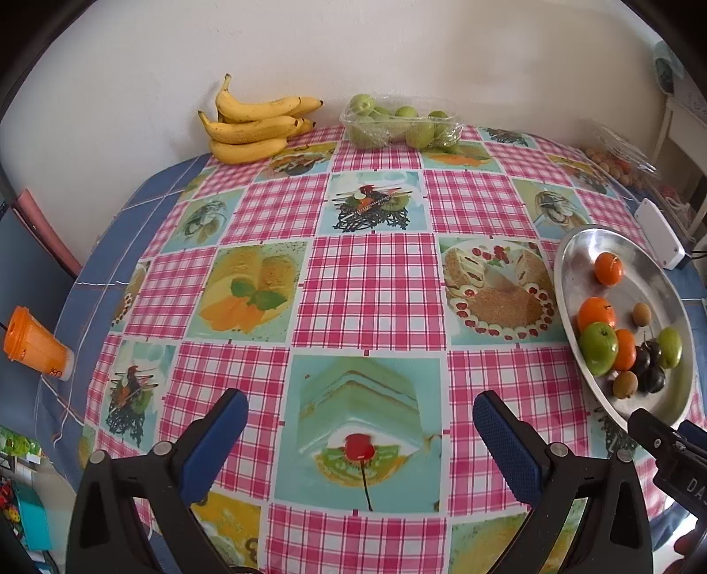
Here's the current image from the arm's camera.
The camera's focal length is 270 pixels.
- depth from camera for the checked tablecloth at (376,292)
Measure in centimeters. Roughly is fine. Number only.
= 24
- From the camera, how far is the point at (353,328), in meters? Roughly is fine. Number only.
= 0.22
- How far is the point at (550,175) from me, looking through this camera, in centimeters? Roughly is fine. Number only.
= 30
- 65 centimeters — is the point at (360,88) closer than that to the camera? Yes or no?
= Yes
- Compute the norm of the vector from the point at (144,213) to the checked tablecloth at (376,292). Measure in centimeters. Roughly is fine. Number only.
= 52
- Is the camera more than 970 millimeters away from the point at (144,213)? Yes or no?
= No
